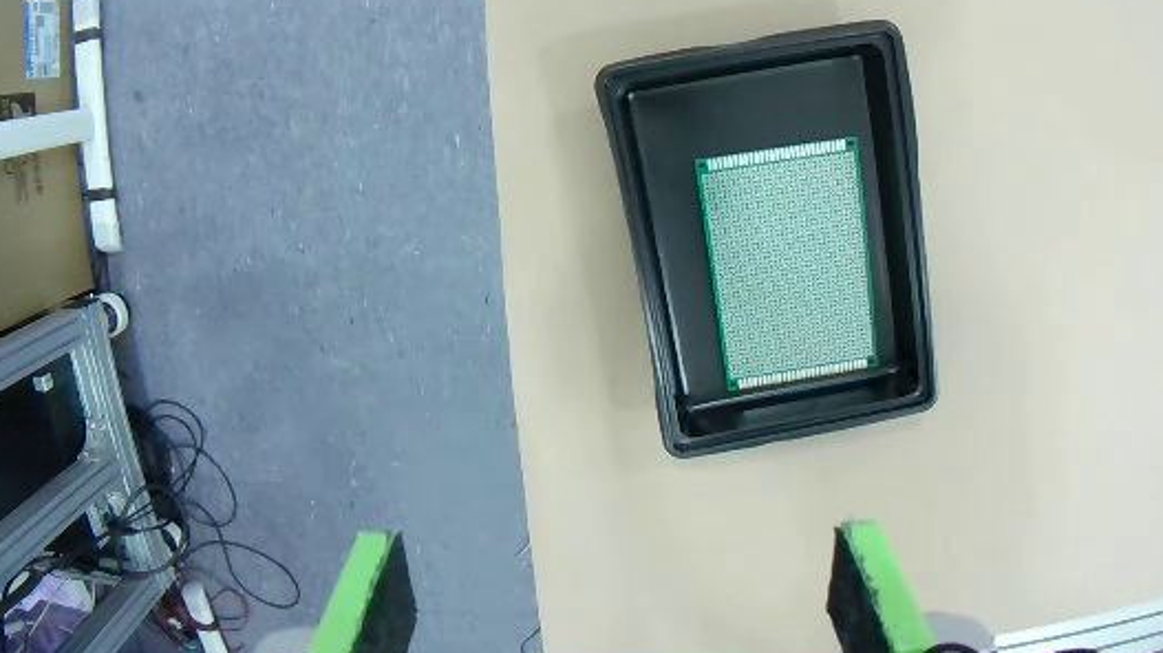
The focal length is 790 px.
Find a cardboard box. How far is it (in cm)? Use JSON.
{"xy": [7, 250], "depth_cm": 105.6}
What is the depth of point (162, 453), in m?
1.433
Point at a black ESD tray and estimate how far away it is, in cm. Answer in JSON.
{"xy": [643, 248], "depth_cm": 35.1}
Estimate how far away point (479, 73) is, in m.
1.223
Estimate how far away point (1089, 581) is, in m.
0.442
